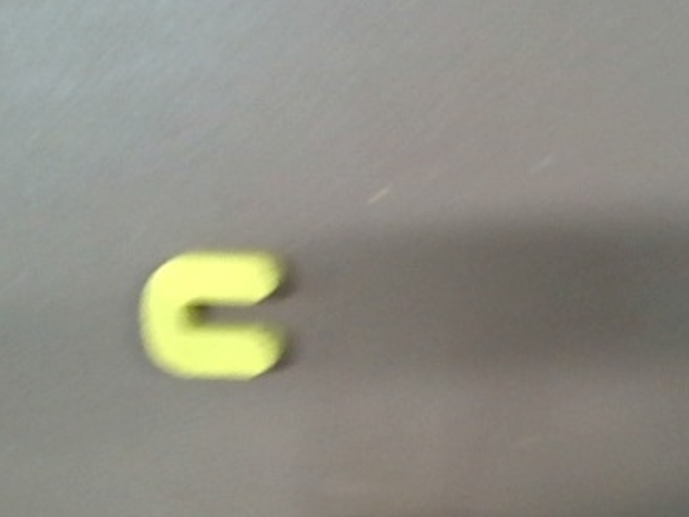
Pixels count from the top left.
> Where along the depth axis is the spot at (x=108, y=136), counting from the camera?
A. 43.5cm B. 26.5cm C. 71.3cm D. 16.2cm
D
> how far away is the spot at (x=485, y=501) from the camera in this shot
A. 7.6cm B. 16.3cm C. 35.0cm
B
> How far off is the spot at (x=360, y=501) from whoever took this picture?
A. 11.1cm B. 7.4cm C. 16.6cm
C
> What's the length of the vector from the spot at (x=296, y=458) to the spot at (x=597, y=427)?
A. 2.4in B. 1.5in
A
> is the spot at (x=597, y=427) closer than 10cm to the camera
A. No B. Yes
A
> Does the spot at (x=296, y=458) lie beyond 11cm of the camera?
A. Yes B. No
A
